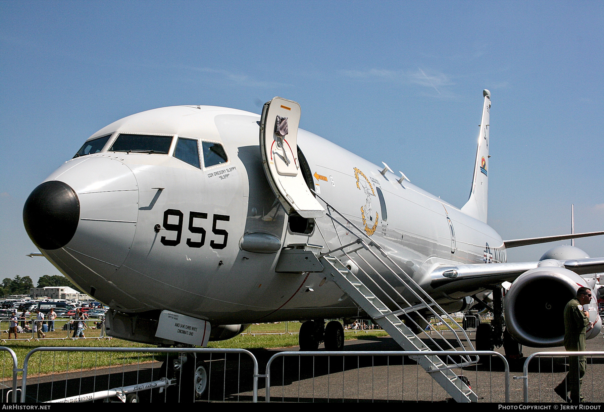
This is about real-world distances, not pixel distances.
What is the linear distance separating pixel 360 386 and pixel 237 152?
4564mm

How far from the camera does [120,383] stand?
9102 millimetres

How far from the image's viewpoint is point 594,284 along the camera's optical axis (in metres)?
12.6

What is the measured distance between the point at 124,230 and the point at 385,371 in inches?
287

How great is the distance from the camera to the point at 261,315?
8.16 meters

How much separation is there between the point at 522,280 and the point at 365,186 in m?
3.48

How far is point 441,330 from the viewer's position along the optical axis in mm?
30672

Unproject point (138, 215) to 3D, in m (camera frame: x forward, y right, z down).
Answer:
(6.03, -1.83, 0.11)

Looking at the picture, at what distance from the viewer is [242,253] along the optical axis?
23.1 feet

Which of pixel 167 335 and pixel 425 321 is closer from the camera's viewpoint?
pixel 167 335

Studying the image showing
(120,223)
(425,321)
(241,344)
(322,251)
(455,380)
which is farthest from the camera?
(241,344)

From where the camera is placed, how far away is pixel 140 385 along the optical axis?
20.7ft

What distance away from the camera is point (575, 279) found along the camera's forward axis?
980 cm

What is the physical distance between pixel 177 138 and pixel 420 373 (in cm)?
700

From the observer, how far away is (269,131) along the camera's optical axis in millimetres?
7383

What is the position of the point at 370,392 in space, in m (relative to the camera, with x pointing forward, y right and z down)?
(8.34, 1.05, 2.88)

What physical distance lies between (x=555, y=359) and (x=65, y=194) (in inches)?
492

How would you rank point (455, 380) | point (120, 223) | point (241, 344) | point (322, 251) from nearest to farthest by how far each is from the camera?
point (120, 223)
point (455, 380)
point (322, 251)
point (241, 344)

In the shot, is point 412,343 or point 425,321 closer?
point 412,343

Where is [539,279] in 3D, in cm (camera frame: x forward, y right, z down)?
(1016, 446, 138)

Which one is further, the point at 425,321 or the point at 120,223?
the point at 425,321

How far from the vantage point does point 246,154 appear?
745cm

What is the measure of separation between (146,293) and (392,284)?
19.3 feet
